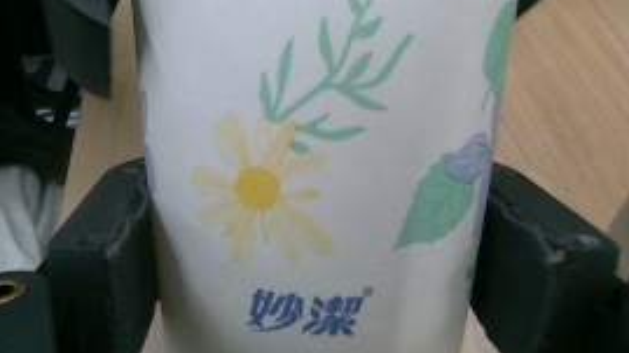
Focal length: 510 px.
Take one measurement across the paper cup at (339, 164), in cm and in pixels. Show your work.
True span ≈ 4.9 cm
Edge pixels: (150, 164), (489, 164)
Span in the image = 489 - 150 = 339 px
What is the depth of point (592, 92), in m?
0.281
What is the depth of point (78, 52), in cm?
7.8
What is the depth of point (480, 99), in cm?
6.7
